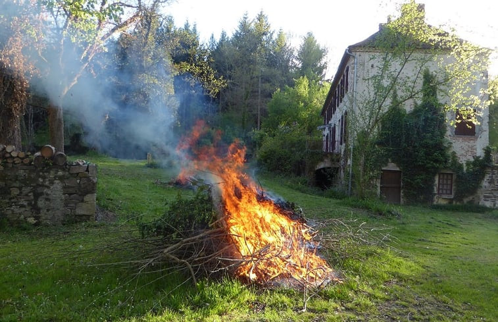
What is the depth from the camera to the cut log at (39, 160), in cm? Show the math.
Opposite edges: (39, 151), (39, 167)
Actual span across the line of sight ~ 35.9 cm
Apparent span = 167 - 151 = 16 px
Focal length ~ 350 px
Distance = focal length * actual span / apparent span = 350 * 35.9 / 16 = 785.3 cm
